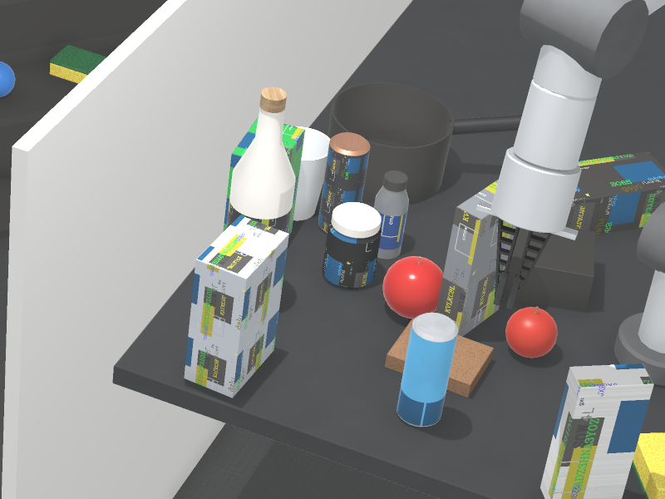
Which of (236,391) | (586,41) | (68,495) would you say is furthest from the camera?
(68,495)

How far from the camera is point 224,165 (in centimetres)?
283.3

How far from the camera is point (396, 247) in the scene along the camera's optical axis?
251.1cm

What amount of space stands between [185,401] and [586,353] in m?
0.511

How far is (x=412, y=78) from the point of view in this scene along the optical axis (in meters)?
2.907

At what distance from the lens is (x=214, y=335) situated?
221.2 cm

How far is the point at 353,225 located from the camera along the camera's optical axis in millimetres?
2399

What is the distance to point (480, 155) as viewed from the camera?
2.751 metres

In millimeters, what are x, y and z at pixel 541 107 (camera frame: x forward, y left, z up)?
(1904, -206, 140)

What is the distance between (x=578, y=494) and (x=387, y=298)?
0.382m

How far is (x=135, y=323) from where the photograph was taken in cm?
267.3

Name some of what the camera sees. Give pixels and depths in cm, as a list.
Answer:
- box (597, 432): 210.0 cm

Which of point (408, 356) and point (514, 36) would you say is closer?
point (408, 356)

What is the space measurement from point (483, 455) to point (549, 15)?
0.581 metres

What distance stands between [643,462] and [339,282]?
18.44 inches

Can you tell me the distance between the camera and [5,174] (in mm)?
3779

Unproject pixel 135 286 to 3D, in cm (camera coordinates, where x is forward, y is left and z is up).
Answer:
(262.7, 26.8, -5.0)
